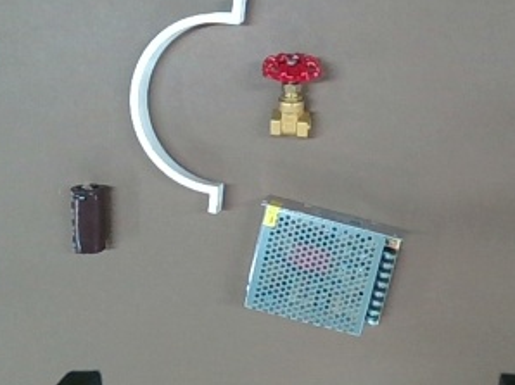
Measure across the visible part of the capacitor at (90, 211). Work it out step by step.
Physical size: about 6.5 cm
Opposite edges: (90, 183), (90, 252)
Size in the image = 252 - 183 = 69 px
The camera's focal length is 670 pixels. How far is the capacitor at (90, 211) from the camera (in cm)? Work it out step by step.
Depth = focal length * physical size / size in the image = 670 * 6.5 / 69 = 63.1 cm
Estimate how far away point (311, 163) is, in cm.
62.3
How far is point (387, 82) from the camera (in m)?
0.61
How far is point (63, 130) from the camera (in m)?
0.63
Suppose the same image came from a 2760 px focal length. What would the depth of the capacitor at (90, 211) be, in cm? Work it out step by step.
Depth = focal length * physical size / size in the image = 2760 * 6.5 / 69 = 260.0 cm
